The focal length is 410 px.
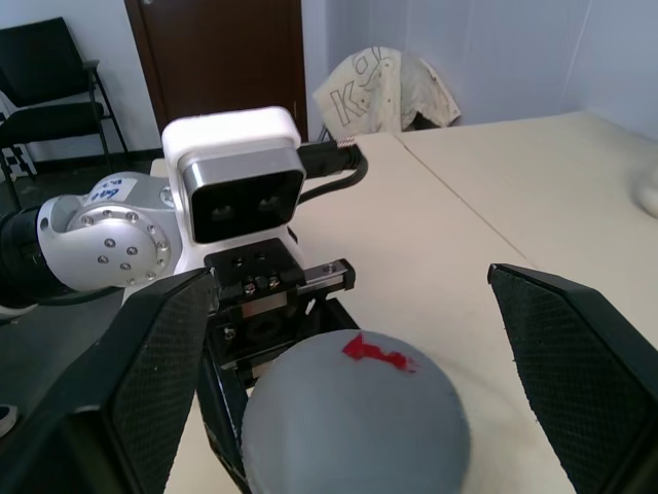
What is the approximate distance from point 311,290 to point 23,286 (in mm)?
183

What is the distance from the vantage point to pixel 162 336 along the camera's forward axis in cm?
7.0

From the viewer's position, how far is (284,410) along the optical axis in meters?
0.094

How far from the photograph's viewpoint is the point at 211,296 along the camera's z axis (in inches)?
3.77

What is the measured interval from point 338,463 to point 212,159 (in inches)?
3.79

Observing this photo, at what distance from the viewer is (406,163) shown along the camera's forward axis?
0.605 m

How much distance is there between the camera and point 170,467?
71 mm

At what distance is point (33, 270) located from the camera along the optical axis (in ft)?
0.748

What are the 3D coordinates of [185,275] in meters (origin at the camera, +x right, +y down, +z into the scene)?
(-0.030, 0.007, 0.088)

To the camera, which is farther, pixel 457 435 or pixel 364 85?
pixel 364 85

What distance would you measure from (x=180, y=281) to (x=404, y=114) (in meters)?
1.164

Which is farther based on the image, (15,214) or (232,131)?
(15,214)

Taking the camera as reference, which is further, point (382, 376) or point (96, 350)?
point (382, 376)

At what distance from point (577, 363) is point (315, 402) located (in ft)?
0.176

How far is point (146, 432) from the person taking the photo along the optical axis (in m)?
0.063

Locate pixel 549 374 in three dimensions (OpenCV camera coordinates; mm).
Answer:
(43, 25, 76)

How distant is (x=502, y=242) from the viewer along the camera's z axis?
1.446ft
